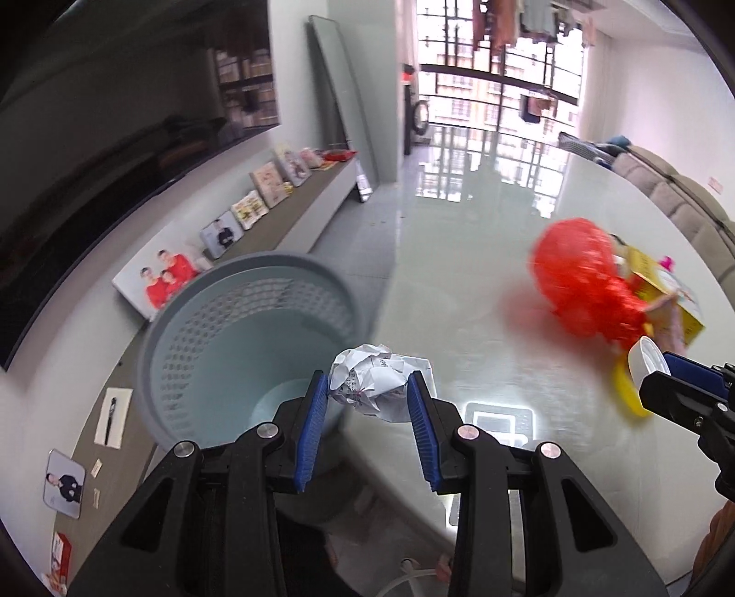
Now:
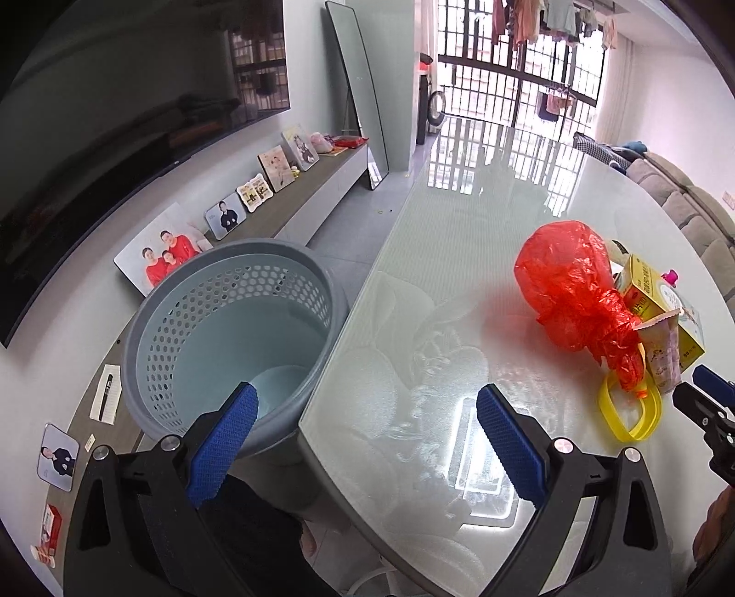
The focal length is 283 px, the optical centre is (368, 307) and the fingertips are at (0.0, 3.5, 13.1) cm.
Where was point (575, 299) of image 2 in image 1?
[587, 289]
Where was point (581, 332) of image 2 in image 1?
[594, 319]
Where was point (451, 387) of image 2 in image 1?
[484, 379]
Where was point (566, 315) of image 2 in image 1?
[579, 304]
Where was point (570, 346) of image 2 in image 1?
[585, 333]
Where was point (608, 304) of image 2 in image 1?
[617, 291]
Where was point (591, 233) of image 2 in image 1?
[595, 227]
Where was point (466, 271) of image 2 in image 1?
[478, 272]
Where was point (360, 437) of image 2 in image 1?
[404, 434]
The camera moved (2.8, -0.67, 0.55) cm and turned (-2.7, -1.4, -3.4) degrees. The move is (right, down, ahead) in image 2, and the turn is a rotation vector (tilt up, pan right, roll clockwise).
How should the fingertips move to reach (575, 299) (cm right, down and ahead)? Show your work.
Same point in image 1: (587, 289)
Lens distortion: too large to triangulate
Depth by eye: about 15.1 cm
Right of the camera: about 13.8 cm
Down from the camera: about -0.5 cm
Offset = (right, down, depth) - fingertips = (13.8, -0.5, 15.1) - (0.0, 3.5, 13.1) = (13.8, -4.0, 2.0) cm
Between the fingers? no
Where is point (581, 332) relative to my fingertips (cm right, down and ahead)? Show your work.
Same point in image 1: (594, 319)
Lens distortion: too large to triangulate
Depth by eye: about 16.0 cm
Right of the camera: about 15.4 cm
Down from the camera: about 1.8 cm
Offset = (right, down, depth) - fingertips = (15.4, 1.8, 16.0) - (0.0, 3.5, 13.1) = (15.4, -1.7, 2.9) cm
Between the fingers? no
